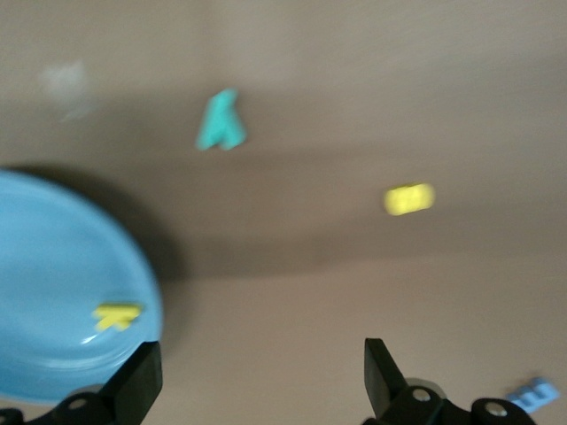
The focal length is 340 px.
**What lateral correction lines the TCP up with the blue plate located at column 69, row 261 in cm? Count right as positive.**
-15.0

**Along the gripper's forward direction, how far do the fingertips have left to the blue plate in cm?**
9.0

**Up or down, and how much, to bring the fingers in line with the blue plate in the wrist camera picture in cm? Count down as positive.**
-2.1

